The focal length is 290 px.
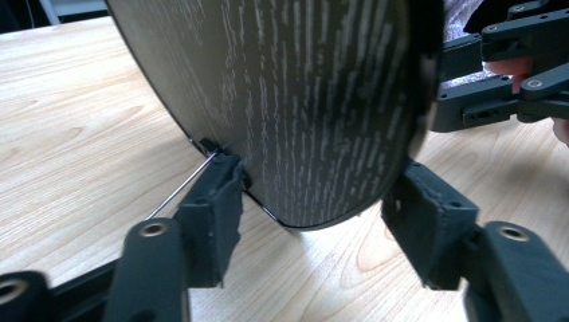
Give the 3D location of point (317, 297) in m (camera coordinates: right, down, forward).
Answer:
(0.017, 0.070, 0.150)

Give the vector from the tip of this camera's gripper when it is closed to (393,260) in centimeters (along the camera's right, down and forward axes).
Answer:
(5.3, 5.0, 5.4)

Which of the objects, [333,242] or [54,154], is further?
[54,154]

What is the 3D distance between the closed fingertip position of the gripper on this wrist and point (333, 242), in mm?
75

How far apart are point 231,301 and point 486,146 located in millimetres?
237

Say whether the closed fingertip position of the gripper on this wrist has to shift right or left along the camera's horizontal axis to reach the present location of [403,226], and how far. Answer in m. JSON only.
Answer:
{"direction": "right", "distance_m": 0.025}

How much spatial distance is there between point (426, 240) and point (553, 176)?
9.08 inches

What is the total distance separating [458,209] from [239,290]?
11.8 cm

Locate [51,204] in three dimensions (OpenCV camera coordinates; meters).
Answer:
(-0.145, 0.027, 0.180)

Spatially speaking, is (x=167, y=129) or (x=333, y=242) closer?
(x=333, y=242)

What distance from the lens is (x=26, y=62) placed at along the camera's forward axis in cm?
30.0

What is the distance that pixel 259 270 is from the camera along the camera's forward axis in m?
0.159

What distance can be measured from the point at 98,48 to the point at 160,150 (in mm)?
205

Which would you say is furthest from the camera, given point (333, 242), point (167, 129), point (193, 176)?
point (167, 129)

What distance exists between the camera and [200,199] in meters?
0.076

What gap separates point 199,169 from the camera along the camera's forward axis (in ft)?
0.680

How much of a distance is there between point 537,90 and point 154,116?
0.254 metres

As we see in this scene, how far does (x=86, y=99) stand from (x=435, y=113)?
11.04 inches

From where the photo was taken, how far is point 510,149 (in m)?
0.246

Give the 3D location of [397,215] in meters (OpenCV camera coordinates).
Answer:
(0.034, 0.016, 0.088)

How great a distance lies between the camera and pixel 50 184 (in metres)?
0.191

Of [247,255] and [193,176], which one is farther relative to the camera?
[193,176]

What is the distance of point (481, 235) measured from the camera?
2.64 inches

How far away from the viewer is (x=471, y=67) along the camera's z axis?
0.184m

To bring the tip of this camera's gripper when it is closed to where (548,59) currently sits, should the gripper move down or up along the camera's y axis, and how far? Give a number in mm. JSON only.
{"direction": "up", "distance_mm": 66}

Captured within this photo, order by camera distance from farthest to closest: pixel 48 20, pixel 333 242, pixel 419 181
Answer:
pixel 48 20
pixel 333 242
pixel 419 181

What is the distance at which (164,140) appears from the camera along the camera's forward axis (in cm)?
22.9
